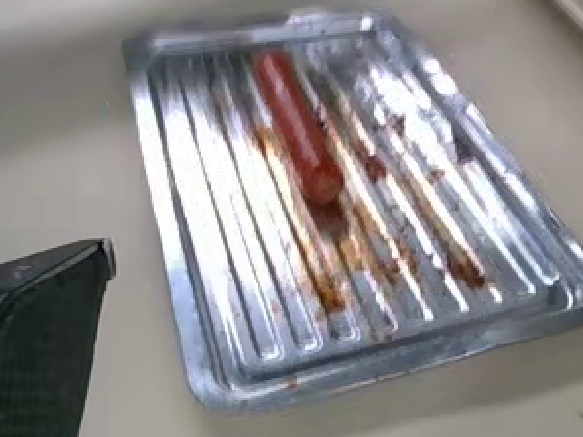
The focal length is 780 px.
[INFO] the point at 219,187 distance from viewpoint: 12.0 inches
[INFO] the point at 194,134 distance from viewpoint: 13.2 inches
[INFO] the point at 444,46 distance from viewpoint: 15.7 inches
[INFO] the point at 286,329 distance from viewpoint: 9.7 inches
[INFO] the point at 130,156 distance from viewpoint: 13.1 inches
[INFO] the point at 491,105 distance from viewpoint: 14.1 inches
